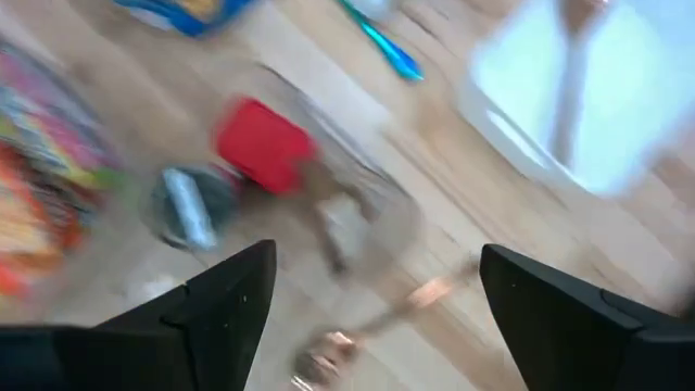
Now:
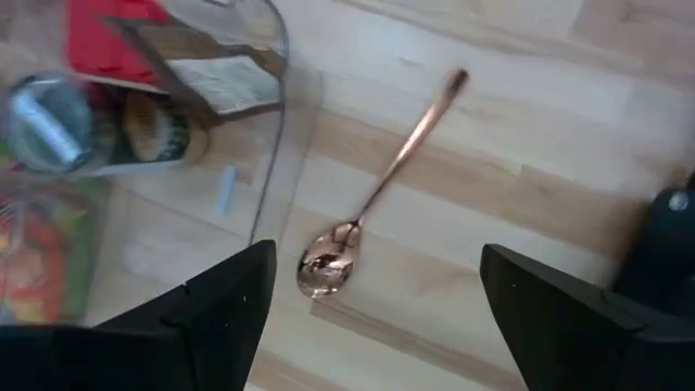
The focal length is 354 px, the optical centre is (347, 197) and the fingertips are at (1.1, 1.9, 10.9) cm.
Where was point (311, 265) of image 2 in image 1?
[310, 359]
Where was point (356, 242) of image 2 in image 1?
[354, 356]
